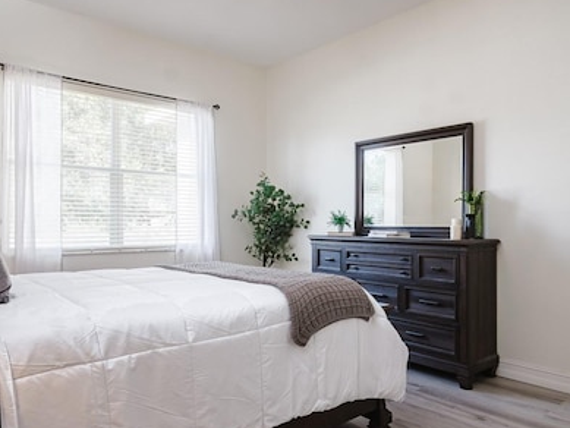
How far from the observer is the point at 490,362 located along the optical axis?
305 cm

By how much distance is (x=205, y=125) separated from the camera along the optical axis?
480cm

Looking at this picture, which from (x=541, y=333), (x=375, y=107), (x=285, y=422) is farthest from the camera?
(x=375, y=107)

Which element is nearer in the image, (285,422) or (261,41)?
(285,422)

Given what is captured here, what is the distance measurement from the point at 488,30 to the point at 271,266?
126 inches

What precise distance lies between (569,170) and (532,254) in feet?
2.01

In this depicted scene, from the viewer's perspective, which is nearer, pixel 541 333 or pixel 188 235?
pixel 541 333

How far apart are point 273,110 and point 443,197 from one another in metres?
2.56

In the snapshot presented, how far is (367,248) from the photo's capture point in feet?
11.8

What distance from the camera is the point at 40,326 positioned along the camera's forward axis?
145cm

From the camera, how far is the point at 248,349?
5.76ft

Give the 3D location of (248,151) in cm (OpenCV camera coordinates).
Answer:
(-40, -72, 524)

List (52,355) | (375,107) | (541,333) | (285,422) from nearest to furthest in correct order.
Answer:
(52,355)
(285,422)
(541,333)
(375,107)

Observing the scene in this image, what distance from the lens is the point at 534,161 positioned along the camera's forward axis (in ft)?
9.80

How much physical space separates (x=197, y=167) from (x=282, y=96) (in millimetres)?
1333

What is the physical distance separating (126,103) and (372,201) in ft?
8.18

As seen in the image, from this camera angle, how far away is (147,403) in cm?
151

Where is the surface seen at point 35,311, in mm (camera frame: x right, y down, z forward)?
(-854, 339, 1629)

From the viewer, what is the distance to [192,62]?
4.79m

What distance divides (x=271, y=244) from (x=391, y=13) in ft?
8.46

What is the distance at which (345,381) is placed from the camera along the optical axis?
2.03m

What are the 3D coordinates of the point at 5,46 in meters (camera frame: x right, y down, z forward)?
(-2.21, -1.34, 3.82)

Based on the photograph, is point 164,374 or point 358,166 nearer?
point 164,374
